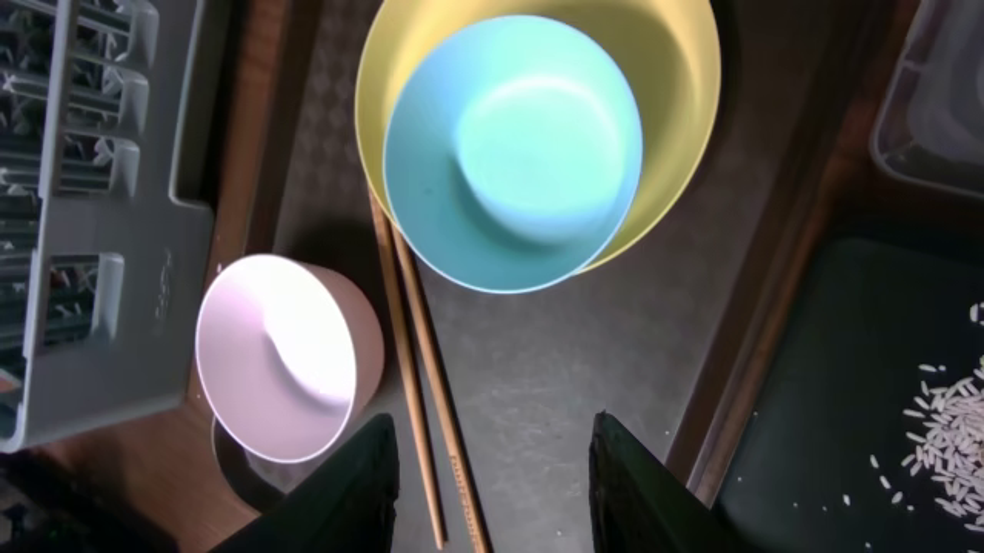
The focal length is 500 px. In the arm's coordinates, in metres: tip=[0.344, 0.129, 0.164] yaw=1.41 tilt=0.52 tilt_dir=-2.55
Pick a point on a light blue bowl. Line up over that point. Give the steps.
Light blue bowl: pixel (514, 146)
Where the gripper would land: (611, 323)
Error right in the picture ~ -0.050 m
Error up in the picture ~ 0.092 m
Picture right, in the arm's axes = (cos(yaw), sin(yaw)) = (cos(1.41), sin(1.41)) = (0.160, 0.987)
Picture up, in the arm's axes = (-sin(yaw), cos(yaw)) = (-0.987, 0.160)
Move = error right * picture right + error up * picture up = -0.050 * (0.160, 0.987) + 0.092 * (-0.987, 0.160) = (-0.099, -0.035) m
Target = tip + move = (0.344, 0.129) + (-0.099, -0.035) = (0.245, 0.094) m
Length of the move = sqrt((-0.099)**2 + (-0.035)**2) = 0.105 m
Lined up already (within 0.02 m)? 0.105 >= 0.02, so no
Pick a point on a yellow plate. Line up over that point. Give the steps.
Yellow plate: pixel (654, 33)
Where the gripper would land: (611, 323)
Error right in the picture ~ 0.019 m
Error up in the picture ~ 0.140 m
Picture right, in the arm's axes = (cos(yaw), sin(yaw)) = (cos(1.41), sin(1.41)) = (0.160, 0.987)
Picture up, in the arm's axes = (-sin(yaw), cos(yaw)) = (-0.987, 0.160)
Move = error right * picture right + error up * picture up = 0.019 * (0.160, 0.987) + 0.140 * (-0.987, 0.160) = (-0.135, 0.041) m
Target = tip + move = (0.344, 0.129) + (-0.135, 0.041) = (0.209, 0.170) m
Length of the move = sqrt((-0.135)**2 + 0.041**2) = 0.141 m
Lined up already (within 0.02 m)? 0.141 >= 0.02, so no
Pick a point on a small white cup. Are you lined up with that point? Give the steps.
Small white cup: pixel (288, 335)
Where the gripper would land: (611, 323)
Error right in the picture ~ -0.209 m
Error up in the picture ~ -0.021 m
Picture right, in the arm's axes = (cos(yaw), sin(yaw)) = (cos(1.41), sin(1.41)) = (0.160, 0.987)
Picture up, in the arm's axes = (-sin(yaw), cos(yaw)) = (-0.987, 0.160)
Move = error right * picture right + error up * picture up = -0.209 * (0.160, 0.987) + (-0.021) * (-0.987, 0.160) = (-0.013, -0.210) m
Target = tip + move = (0.344, 0.129) + (-0.013, -0.210) = (0.331, -0.081) m
Length of the move = sqrt((-0.013)**2 + (-0.210)**2) = 0.210 m
Lined up (within 0.02 m)? 0.210 >= 0.02, so no
